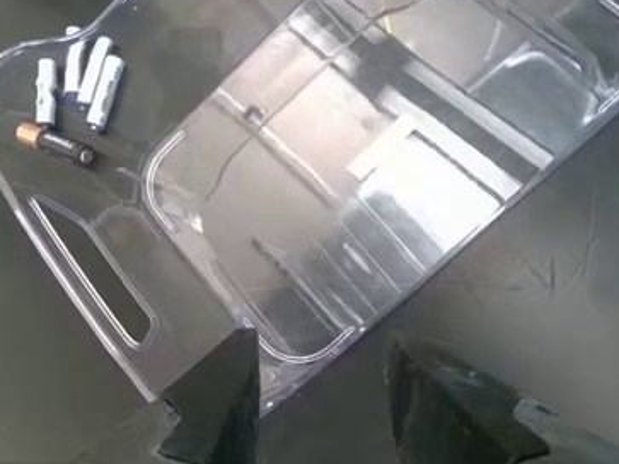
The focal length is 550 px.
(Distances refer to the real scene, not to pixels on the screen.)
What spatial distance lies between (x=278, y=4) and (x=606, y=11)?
0.509 feet

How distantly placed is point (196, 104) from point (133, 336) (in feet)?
0.511

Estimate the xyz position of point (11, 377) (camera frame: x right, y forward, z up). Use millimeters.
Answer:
(-169, 294, -82)

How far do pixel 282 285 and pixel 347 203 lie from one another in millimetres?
51

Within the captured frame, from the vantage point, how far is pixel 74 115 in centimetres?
31.5

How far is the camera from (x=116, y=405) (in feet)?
0.911

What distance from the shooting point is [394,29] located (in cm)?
28.3

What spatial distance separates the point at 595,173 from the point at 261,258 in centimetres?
15.4

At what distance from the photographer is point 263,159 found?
11.20 inches

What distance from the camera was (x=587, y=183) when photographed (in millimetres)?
250

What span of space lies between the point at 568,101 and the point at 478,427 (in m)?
0.226

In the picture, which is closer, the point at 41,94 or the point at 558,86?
the point at 558,86

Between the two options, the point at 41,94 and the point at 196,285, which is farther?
the point at 41,94

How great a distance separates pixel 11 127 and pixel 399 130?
232 millimetres

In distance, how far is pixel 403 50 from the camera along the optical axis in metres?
0.280

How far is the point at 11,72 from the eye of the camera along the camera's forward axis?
13.19 inches

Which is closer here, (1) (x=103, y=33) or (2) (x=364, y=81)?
(2) (x=364, y=81)

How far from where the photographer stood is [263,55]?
296mm

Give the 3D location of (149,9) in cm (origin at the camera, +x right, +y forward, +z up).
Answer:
(-9.4, 31.9, 12.8)

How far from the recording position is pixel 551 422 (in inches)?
2.75

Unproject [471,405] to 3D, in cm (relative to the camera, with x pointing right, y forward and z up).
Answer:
(2.1, 7.4, -2.3)
